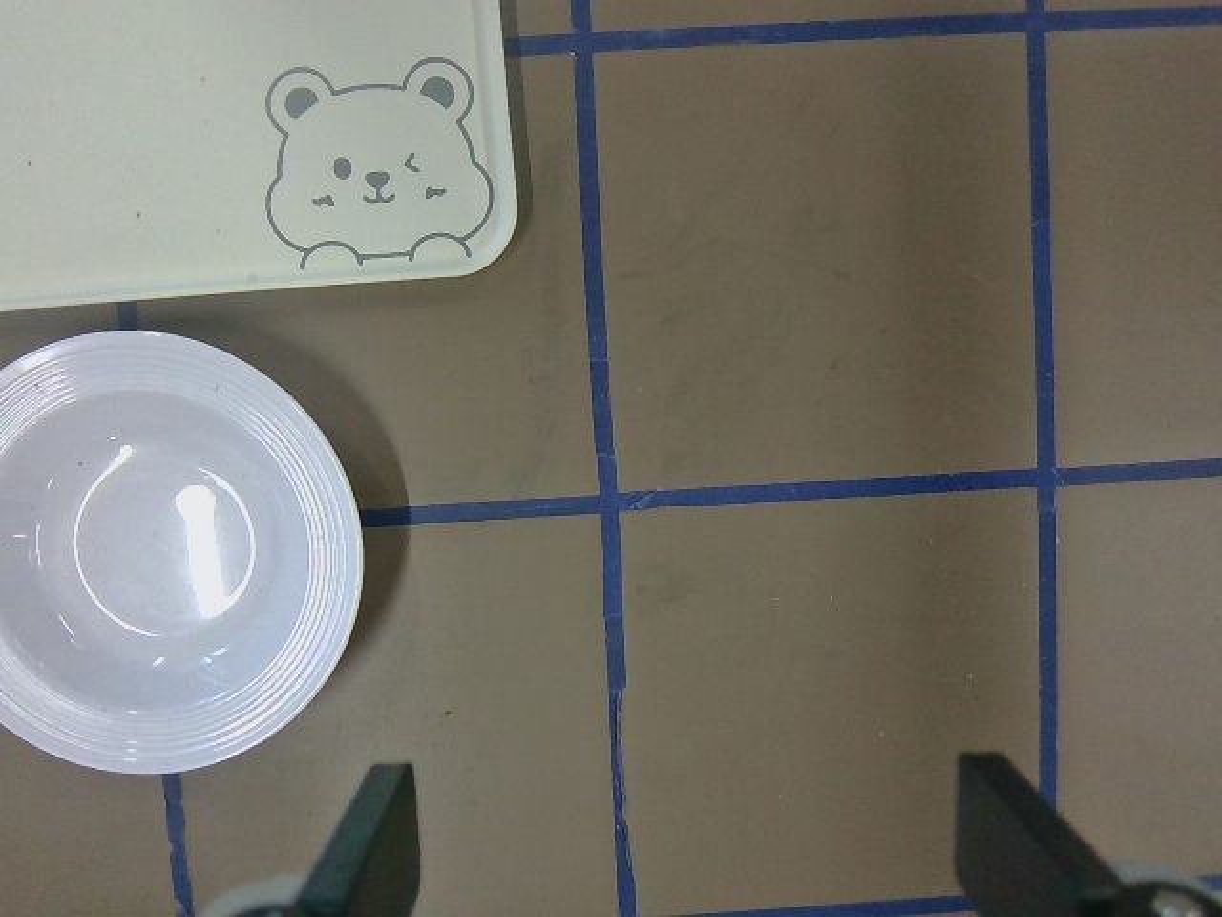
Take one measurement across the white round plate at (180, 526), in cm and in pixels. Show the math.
Real size ≈ 22.2 cm
Edge pixels: (181, 339), (181, 770)
Size in the image = 770 − 339 = 431 px
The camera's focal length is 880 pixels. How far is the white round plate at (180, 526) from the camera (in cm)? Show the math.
Distance = focal length × real size / size in the image = 880 × 22.2 / 431 = 45.3 cm
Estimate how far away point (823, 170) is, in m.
0.464
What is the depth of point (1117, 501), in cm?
48.4
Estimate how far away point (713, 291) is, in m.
0.468
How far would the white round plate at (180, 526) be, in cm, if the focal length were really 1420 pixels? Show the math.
Distance = focal length × real size / size in the image = 1420 × 22.2 / 431 = 73.1 cm
